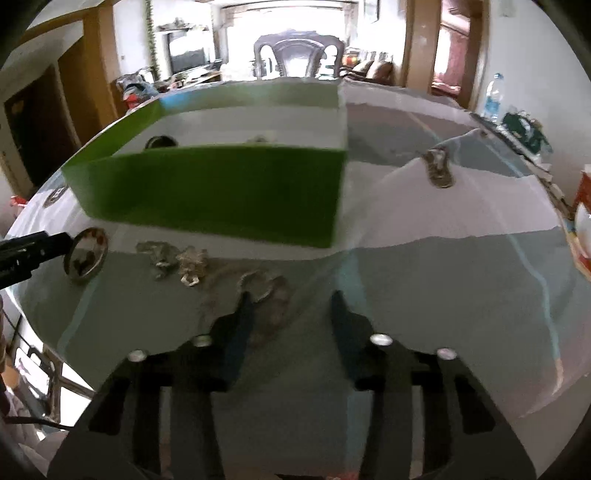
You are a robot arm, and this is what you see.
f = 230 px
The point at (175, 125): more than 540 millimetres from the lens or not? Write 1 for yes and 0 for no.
0
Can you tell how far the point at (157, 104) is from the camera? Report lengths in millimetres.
Approx. 259 millimetres.
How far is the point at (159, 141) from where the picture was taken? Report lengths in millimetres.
Approx. 234 millimetres.
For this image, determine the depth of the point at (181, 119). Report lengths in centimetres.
Approx. 28.6 centimetres.
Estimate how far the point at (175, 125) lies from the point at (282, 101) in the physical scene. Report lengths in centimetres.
Approx. 17.6 centimetres.
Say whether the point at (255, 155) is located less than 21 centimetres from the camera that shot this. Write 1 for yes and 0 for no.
1
